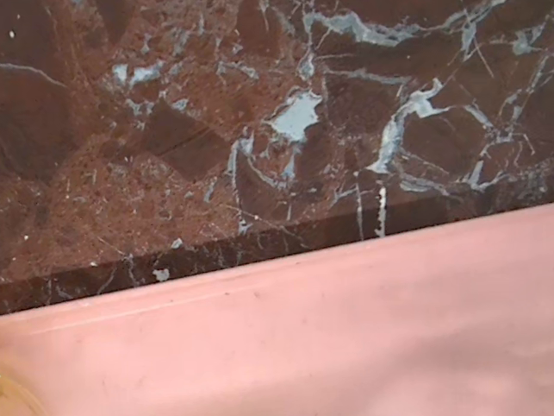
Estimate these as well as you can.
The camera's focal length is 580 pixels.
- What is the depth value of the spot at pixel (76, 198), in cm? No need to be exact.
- approx. 22 centimetres
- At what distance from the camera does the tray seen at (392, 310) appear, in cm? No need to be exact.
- approx. 26 centimetres
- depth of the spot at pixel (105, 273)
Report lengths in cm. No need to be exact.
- approx. 22 centimetres
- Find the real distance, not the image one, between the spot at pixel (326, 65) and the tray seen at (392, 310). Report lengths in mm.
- approx. 95 millimetres
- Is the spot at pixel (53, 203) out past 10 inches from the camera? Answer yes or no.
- no
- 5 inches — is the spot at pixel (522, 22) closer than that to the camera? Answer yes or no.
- no
